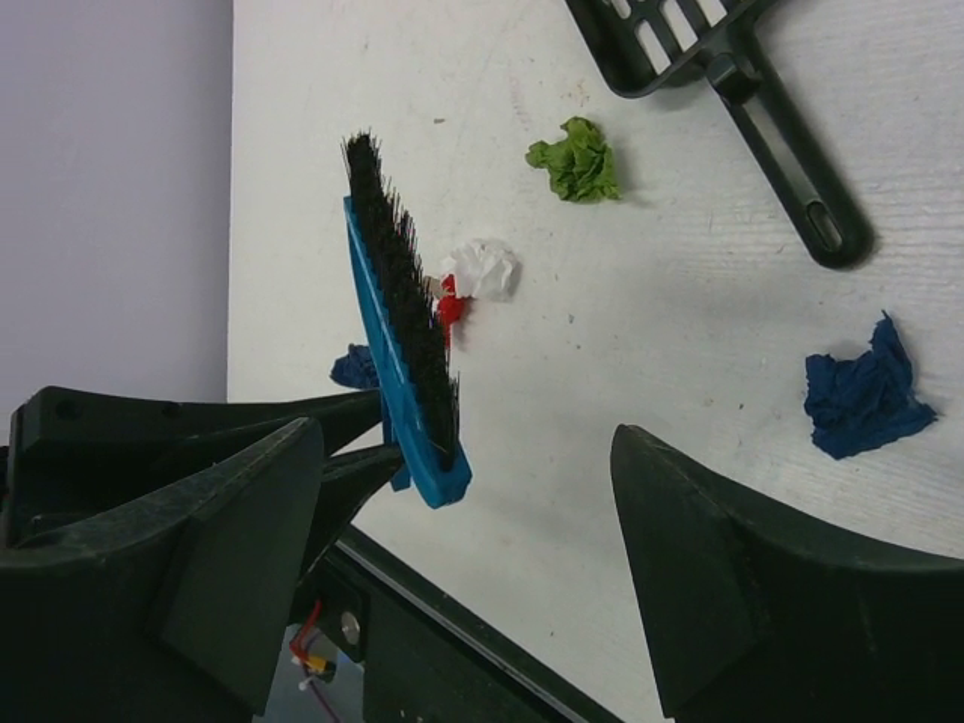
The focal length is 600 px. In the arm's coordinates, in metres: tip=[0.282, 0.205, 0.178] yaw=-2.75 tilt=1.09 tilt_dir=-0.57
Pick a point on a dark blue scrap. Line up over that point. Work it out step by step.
Dark blue scrap: at (862, 405)
Where the gripper would land: (467, 434)
Gap right in the picture ≈ 0.045 m
Gap up in the picture ≈ -0.003 m
Picture right, in the arm's axes = (cos(yaw), sin(yaw)) = (cos(-2.75), sin(-2.75)) = (-0.924, -0.382)
Picture up, in the arm's axes = (-sin(yaw), cos(yaw)) = (0.382, -0.924)
Move = gap right × picture right + gap up × picture up = 0.045 × (-0.924, -0.382) + (-0.003) × (0.382, -0.924) = (-0.043, -0.014) m
New position = tip + move = (0.282, 0.205) + (-0.043, -0.014) = (0.239, 0.191) m
Length of the move = √((-0.043)² + (-0.014)²) = 0.045 m
Lined up before moving (within 0.02 m)? 0.045 ≥ 0.02, so no
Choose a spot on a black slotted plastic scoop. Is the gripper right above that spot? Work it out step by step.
Black slotted plastic scoop: at (648, 44)
Where the gripper would land: (467, 434)
Gap right in the picture ≈ -0.058 m (measured in the arm's xy plane; from this camera angle, the point appears right of the landing spot)
Gap up in the picture ≈ 0.172 m
Picture right, in the arm's axes = (cos(yaw), sin(yaw)) = (cos(-2.75), sin(-2.75)) = (-0.924, -0.382)
Picture up, in the arm's axes = (-sin(yaw), cos(yaw)) = (0.382, -0.924)
Move = gap right × picture right + gap up × picture up = -0.058 × (-0.924, -0.382) + 0.172 × (0.382, -0.924) = (0.119, -0.137) m
New position = tip + move = (0.282, 0.205) + (0.119, -0.137) = (0.401, 0.068) m
Length of the move = √(0.119² + (-0.137)²) = 0.181 m
Lined up (within 0.02 m)? 0.181 ≥ 0.02, so no
